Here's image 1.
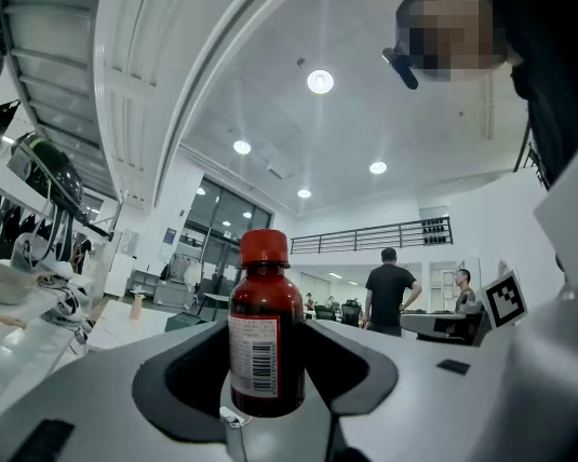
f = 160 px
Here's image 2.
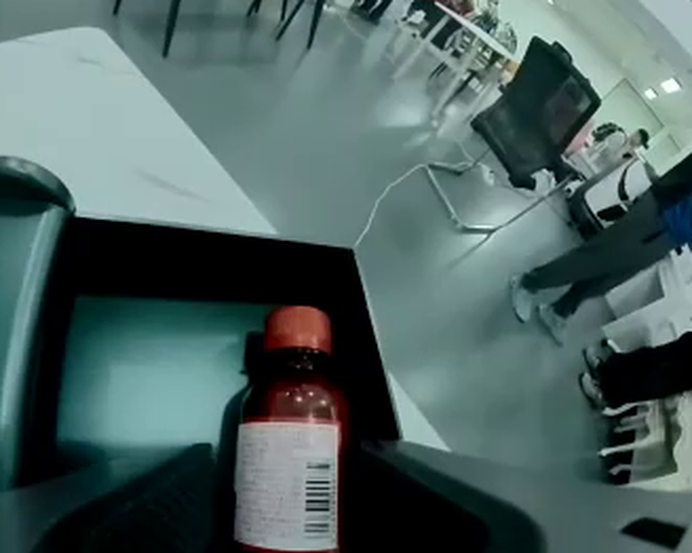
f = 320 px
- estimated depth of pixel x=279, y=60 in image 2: 1.83 m
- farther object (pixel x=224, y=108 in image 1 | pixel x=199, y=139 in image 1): pixel x=199, y=139 in image 1
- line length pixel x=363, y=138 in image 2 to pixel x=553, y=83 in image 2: 1.01 m
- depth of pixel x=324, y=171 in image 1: 5.71 m
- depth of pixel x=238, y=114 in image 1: 4.13 m
